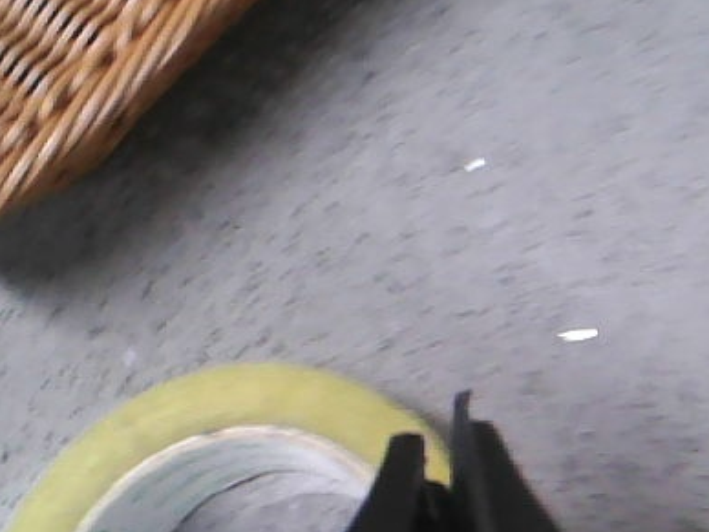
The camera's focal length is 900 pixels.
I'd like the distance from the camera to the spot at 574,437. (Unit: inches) Approximately 9 inches.
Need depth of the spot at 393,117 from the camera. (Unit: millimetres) Close to 280 millimetres.
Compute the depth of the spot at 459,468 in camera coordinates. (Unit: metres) Somewhere near 0.10 metres.
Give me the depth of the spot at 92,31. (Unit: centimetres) I'd estimate 29 centimetres.
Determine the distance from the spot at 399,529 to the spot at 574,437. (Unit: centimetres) It comes to 16 centimetres.
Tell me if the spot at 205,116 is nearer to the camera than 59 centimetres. Yes
